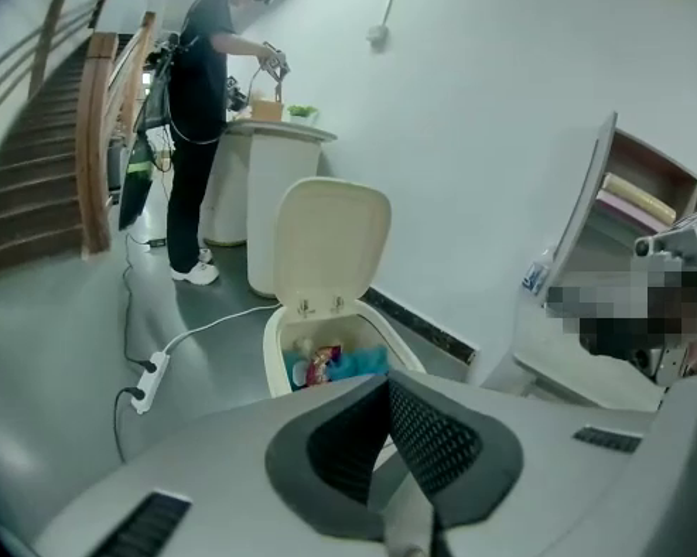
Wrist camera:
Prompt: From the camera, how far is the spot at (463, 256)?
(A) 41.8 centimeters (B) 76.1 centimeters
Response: (B) 76.1 centimeters

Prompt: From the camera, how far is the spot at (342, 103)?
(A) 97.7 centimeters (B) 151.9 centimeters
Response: (A) 97.7 centimeters

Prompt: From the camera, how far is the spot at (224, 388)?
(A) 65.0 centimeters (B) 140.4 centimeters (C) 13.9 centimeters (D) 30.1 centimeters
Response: (A) 65.0 centimeters

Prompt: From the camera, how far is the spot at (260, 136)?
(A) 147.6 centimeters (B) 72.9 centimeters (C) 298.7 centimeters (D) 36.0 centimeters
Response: (B) 72.9 centimeters

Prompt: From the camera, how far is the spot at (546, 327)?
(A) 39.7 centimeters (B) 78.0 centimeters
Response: (A) 39.7 centimeters

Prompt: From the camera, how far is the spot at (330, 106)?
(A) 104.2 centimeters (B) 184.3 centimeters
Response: (A) 104.2 centimeters

